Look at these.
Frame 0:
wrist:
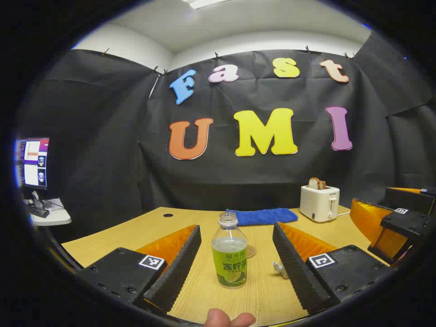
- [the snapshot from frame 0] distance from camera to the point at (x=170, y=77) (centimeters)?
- Around 105.7 centimeters.
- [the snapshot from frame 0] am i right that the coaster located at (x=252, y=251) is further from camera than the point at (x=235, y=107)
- Nope.
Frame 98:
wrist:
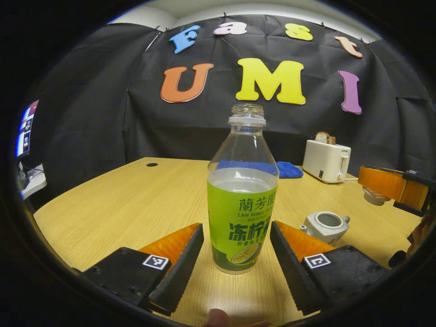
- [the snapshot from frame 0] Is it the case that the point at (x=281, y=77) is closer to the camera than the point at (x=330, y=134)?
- Nope.
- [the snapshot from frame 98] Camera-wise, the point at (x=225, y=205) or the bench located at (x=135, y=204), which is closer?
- Looks like the point at (x=225, y=205).
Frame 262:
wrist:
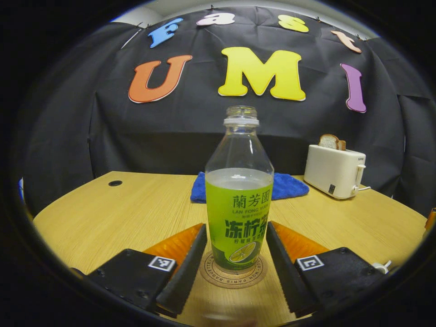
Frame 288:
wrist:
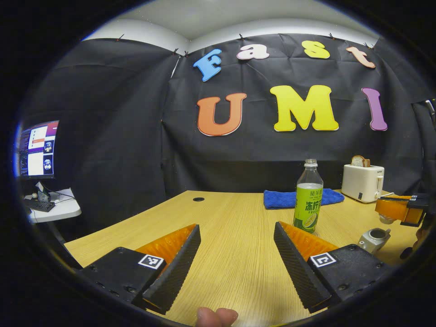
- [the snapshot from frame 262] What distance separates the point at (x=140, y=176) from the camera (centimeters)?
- 48.5 centimeters.
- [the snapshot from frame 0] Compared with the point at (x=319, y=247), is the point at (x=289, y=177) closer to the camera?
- Nope.
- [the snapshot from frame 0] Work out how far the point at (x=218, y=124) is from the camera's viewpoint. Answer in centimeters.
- I'd say 80.4 centimeters.
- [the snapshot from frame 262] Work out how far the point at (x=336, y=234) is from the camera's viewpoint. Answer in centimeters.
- 16.1 centimeters, roughly.
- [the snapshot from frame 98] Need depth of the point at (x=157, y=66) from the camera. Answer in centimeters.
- That's 64.8 centimeters.
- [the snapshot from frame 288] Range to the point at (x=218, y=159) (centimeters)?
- Somewhere near 71.8 centimeters.
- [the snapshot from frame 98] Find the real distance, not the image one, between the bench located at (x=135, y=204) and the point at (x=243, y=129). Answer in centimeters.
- I'd say 29.3 centimeters.
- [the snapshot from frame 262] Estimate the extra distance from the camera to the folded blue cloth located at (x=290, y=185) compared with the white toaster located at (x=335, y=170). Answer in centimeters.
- The folded blue cloth located at (x=290, y=185) sits 7.9 centimeters further back.
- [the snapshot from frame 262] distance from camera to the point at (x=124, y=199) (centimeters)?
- The camera is 30.5 centimeters from the point at (x=124, y=199).
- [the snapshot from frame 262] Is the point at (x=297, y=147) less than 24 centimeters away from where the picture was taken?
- Nope.
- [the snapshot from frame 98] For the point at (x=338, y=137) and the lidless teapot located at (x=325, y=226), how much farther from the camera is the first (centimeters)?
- My estimate is 39.3 centimeters.
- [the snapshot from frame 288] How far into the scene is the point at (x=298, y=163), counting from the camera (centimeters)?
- It's about 56.6 centimeters away.
